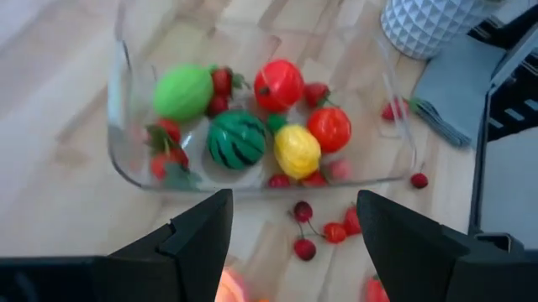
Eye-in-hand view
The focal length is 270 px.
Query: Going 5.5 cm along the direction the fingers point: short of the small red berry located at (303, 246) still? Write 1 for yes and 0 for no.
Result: 1
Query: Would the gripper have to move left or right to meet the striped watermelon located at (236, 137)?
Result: left
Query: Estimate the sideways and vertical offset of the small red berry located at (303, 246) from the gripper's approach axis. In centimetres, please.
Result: right 2.3 cm, down 13.3 cm
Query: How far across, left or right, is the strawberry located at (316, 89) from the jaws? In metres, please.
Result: right 0.045 m
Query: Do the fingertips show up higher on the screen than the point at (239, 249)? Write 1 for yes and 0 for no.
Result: 1
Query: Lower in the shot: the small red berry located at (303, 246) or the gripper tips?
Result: the small red berry located at (303, 246)
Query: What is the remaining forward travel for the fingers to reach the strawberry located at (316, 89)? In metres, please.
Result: 0.249 m
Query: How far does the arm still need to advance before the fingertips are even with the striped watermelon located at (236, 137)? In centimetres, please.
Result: 14.7 cm
